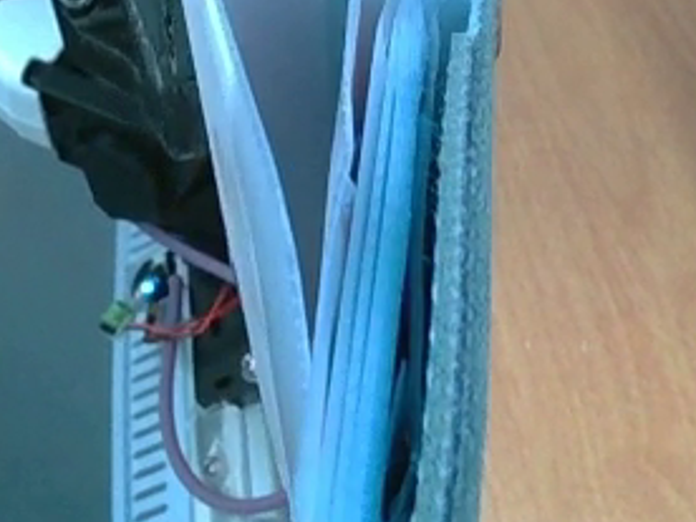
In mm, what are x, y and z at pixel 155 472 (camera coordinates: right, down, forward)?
(-90, 99, 466)

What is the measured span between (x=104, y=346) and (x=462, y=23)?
0.472m

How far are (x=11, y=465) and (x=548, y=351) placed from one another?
28.4cm

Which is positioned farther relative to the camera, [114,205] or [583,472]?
[114,205]

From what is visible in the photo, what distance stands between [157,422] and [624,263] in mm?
231

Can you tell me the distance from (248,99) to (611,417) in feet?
1.033

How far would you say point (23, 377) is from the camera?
546 mm

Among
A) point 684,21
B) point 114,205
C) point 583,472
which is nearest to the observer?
point 583,472

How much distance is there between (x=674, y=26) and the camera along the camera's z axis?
479 millimetres

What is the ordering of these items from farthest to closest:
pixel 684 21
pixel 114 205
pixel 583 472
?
1. pixel 684 21
2. pixel 114 205
3. pixel 583 472

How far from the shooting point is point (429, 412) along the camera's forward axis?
71mm

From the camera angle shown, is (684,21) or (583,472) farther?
(684,21)

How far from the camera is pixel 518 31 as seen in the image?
1.729 feet

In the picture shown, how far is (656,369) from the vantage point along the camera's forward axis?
386 mm

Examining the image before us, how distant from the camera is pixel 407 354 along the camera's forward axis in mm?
76

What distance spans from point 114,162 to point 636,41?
0.848 feet

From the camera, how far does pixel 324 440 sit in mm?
72

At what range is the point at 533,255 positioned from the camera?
44.3 cm

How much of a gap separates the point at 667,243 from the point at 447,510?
1.215 feet

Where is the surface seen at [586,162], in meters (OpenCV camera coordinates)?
(0.111, -0.046, 0.457)

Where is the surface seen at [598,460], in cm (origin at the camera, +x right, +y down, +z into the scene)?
(9.6, 7.6, 37.6)

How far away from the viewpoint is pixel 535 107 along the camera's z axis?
0.491m

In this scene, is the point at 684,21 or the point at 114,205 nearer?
the point at 114,205
